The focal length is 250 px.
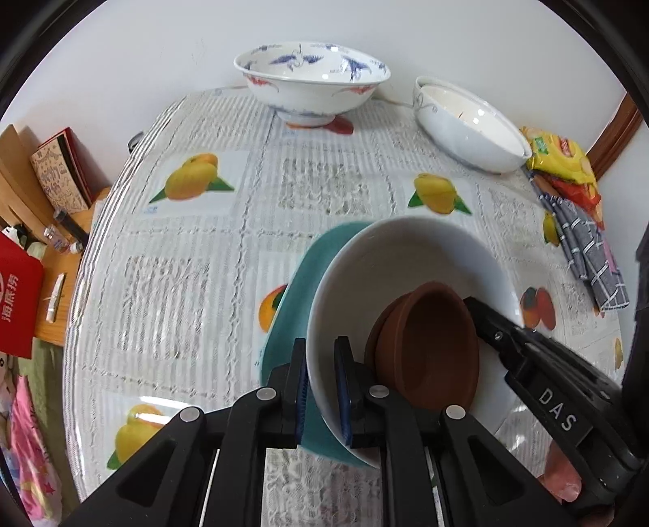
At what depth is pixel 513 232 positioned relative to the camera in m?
0.234

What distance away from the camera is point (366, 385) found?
3.16 inches

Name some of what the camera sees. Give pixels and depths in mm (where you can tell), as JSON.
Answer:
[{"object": "white bowl", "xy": [405, 259], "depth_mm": 128}, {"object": "blue-patterned bowl", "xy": [312, 81], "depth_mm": 166}, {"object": "checked cloth", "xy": [587, 251]}, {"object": "teal plate", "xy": [312, 276], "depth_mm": 138}]

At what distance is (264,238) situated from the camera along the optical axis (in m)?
0.185

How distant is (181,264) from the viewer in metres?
0.170

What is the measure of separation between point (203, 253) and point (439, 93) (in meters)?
0.400

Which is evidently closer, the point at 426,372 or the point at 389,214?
the point at 426,372

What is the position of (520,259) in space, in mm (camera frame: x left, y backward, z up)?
(-230, -219, 26)

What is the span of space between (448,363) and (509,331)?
0.037 m

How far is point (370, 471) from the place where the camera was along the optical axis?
130mm

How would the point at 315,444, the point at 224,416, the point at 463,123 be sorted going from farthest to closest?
the point at 463,123 > the point at 315,444 > the point at 224,416

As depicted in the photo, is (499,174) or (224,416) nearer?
(224,416)

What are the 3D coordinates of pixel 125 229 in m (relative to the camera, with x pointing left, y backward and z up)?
(0.180, -0.175, 0.049)

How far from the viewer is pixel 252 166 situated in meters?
0.216

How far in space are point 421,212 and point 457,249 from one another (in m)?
0.107

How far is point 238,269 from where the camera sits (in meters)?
0.174

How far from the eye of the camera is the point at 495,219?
23.5 centimetres

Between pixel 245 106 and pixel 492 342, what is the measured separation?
1.201ft
